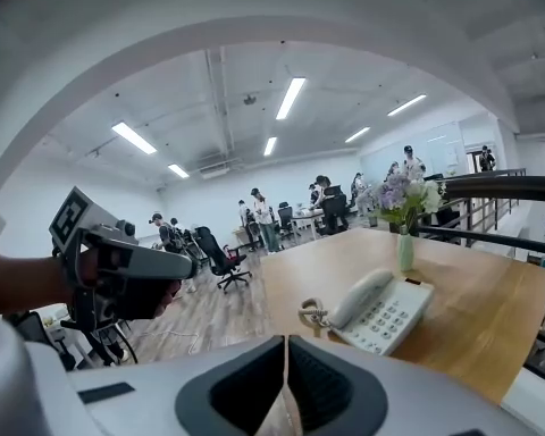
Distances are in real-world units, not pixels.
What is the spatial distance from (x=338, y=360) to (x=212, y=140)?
5.28m

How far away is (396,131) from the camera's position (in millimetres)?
4364

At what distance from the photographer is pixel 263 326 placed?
152.5 centimetres

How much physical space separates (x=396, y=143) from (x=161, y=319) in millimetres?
7151

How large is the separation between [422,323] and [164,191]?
276.53 inches

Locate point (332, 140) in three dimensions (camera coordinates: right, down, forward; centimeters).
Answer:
(200.1, -274.6, 565.2)

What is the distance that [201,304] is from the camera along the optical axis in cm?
242.3

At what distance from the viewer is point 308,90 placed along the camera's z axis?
10.835ft

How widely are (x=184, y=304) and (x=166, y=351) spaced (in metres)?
1.23

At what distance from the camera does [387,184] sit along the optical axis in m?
0.43

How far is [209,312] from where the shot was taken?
211.4 centimetres

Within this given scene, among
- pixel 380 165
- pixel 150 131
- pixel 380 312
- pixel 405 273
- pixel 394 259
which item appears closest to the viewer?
pixel 380 312

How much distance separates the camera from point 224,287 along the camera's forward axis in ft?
9.15

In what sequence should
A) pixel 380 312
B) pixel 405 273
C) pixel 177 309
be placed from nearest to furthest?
pixel 380 312, pixel 405 273, pixel 177 309

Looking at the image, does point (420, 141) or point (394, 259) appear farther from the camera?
point (420, 141)

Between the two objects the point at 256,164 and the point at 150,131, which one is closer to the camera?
the point at 150,131

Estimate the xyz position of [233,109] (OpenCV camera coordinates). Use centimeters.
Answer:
(-86.7, -239.5, 356.5)

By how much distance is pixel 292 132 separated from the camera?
5.06 metres

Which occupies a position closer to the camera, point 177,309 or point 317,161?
point 177,309

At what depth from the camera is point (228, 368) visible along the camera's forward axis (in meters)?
0.06

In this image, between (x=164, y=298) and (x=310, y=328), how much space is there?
13.49 inches

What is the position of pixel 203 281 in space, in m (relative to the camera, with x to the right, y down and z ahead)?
(-1.606, 1.403, 3.649)

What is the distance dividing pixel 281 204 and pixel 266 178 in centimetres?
102.2
